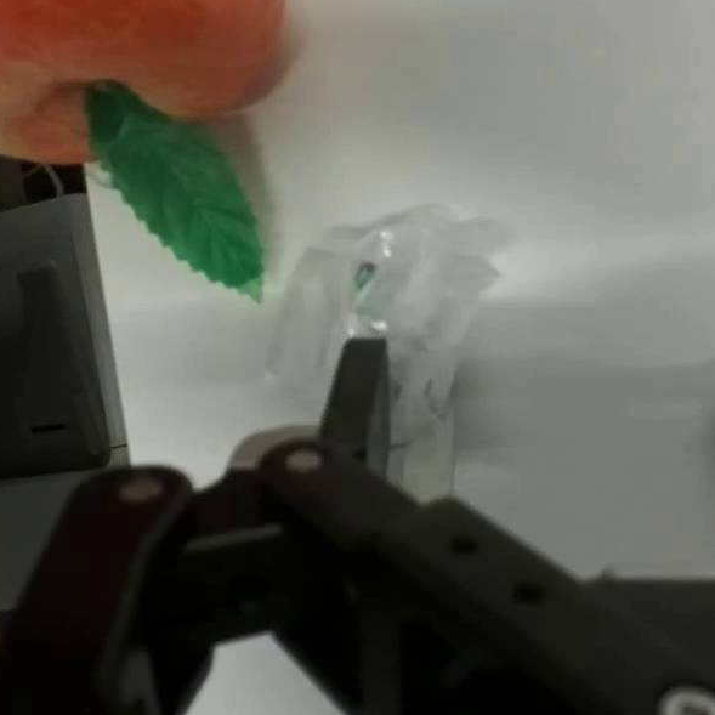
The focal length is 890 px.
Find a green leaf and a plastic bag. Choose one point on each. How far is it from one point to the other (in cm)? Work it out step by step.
Green leaf: at (170, 169), depth ≈ 17.0 cm
Plastic bag: at (391, 282), depth ≈ 18.4 cm
Offset in the image plane ≈ 4.6 cm
Depth offset = 18.4 - 17.0 = 1.4 cm
Straight-line distance = √(offset in the image plane² + depth offset²) = √(4.6² + 1.4²) = 4.8 cm
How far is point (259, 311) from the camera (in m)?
0.200
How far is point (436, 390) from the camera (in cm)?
18.6
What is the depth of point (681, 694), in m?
0.069
